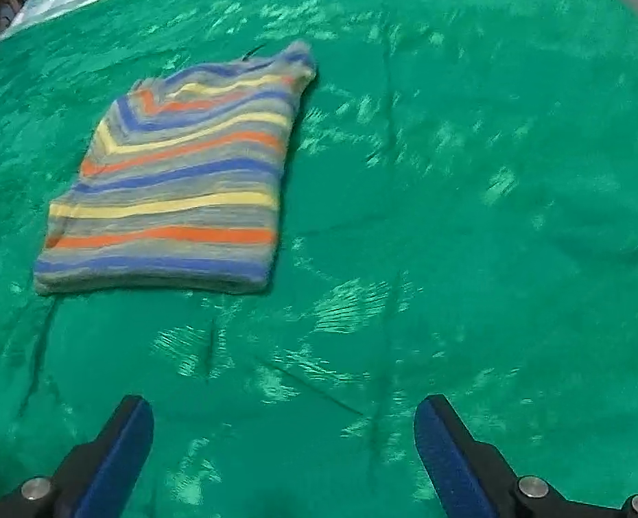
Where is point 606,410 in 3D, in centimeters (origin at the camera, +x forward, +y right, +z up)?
(16.5, 14.6, -7.1)

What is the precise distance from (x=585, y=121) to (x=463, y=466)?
1.037 feet

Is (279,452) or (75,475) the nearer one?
(75,475)

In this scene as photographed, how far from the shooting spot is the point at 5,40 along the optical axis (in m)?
1.021

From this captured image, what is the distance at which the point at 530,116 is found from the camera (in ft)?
0.959

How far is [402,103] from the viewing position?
1.059ft

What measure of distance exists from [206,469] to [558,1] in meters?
0.642

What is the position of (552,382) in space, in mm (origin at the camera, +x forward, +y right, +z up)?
(181, 117, -58)

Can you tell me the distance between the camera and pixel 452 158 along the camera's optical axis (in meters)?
0.278

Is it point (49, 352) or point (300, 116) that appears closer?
point (49, 352)

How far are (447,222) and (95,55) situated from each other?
2.033 ft

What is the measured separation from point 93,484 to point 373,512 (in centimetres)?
13.5

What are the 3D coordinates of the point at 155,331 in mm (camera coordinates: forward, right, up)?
(235, -97, -43)

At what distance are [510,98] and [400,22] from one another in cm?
18.1

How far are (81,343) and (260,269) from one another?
0.413 ft

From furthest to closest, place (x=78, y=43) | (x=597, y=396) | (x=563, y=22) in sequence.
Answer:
(x=78, y=43) → (x=563, y=22) → (x=597, y=396)

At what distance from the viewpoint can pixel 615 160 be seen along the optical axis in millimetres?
253

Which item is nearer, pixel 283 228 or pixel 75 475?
pixel 75 475

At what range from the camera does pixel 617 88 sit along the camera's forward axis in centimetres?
29.6

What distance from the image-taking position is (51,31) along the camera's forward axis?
82.9cm

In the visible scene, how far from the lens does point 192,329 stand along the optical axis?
0.233 metres

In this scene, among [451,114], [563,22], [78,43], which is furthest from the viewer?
[78,43]

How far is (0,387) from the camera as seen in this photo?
8.57 inches
